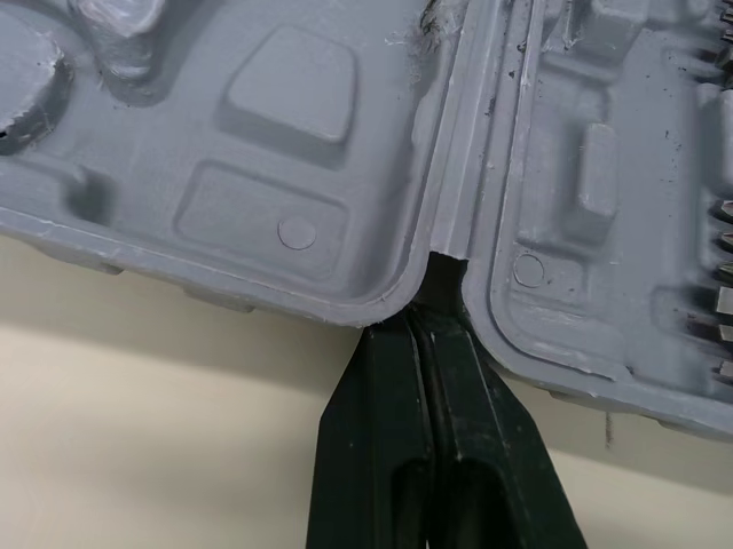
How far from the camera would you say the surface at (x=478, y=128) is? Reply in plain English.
9.4 cm.

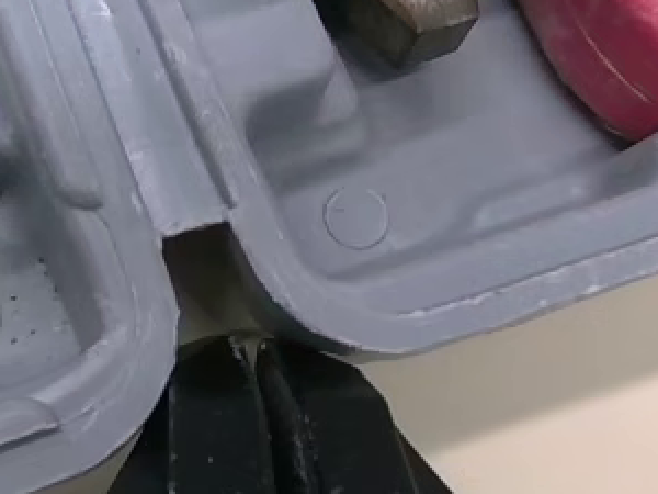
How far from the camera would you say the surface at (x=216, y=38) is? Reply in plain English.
9.0 cm.

